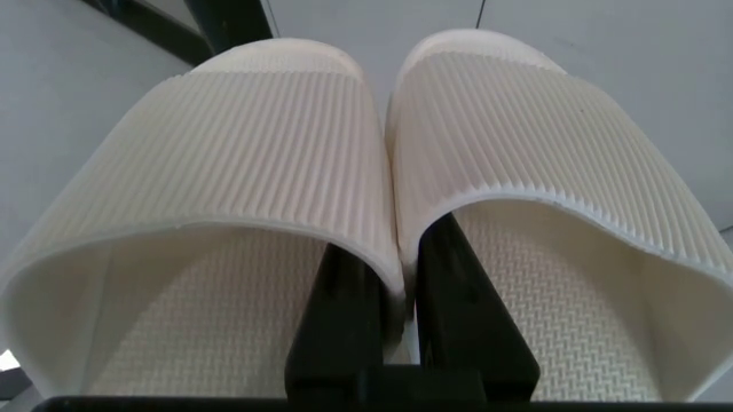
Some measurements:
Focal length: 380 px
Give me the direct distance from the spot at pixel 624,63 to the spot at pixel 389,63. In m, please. 0.230 meters
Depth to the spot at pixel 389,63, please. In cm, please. 41.9 centimeters
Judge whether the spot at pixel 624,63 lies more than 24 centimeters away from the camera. yes
